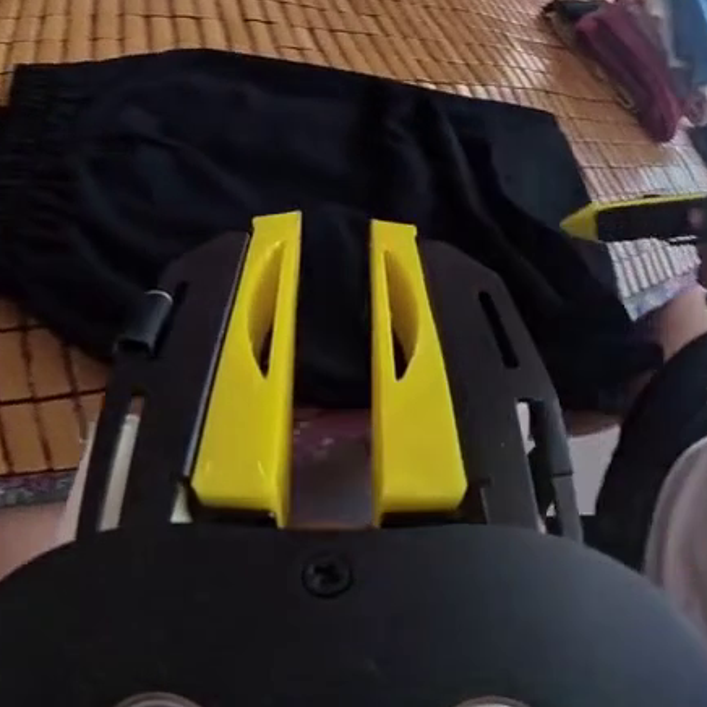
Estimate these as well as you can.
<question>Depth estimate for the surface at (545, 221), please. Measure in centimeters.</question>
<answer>41.0 centimeters</answer>
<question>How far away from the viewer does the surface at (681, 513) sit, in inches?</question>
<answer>13.6 inches</answer>
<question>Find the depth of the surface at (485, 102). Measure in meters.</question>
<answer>0.440 meters</answer>
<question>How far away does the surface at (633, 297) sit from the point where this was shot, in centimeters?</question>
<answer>48.7 centimeters</answer>
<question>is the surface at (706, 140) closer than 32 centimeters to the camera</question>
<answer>no</answer>
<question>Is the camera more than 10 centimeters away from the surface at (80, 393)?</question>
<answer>yes</answer>
